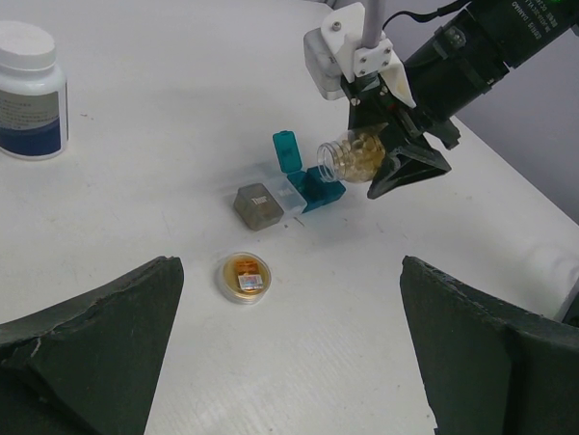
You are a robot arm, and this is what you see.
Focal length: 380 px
Give the 3D distance separating the spot at pixel x=302, y=19 and the teal box located at x=317, y=189. Give it in cm. Number only. -> 48.5
How far apart are the spot at pixel x=572, y=293 and the grey cube-like box located at x=257, y=204 in real space, point to point? Give it in cm. Number only. -> 42.2
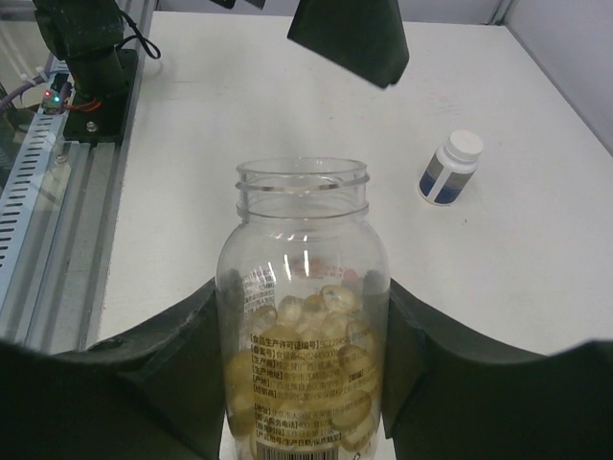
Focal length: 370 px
Give the 3D distance separating the metal rail located at x=43, y=182 and the blue label located at x=447, y=192. Give it in cm. Number only. -> 47.7
How far apart are the spot at pixel x=175, y=277 and the spot at pixel x=551, y=327 in real space, point to point? Give it in cm. Number only. -> 39.7
